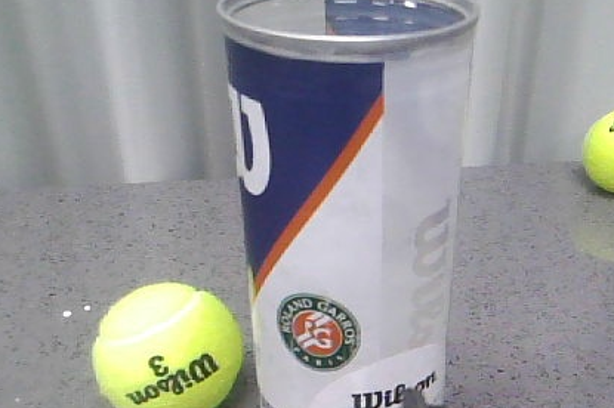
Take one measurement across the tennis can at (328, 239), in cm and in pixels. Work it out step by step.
True span: about 6.8 cm
Edge pixels: (246, 248), (456, 226)
Apparent span = sqrt((456 - 246)^2 + (248 - 226)^2) = 211 px
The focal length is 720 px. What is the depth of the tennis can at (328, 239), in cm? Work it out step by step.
Distance from the camera = focal length * true span / apparent span = 720 * 6.8 / 211 = 23.2 cm
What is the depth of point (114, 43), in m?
0.531
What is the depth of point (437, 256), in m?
0.230
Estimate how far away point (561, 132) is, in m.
0.662
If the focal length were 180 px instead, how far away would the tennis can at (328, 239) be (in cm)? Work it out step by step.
Distance from the camera = focal length * true span / apparent span = 180 * 6.8 / 211 = 5.8 cm
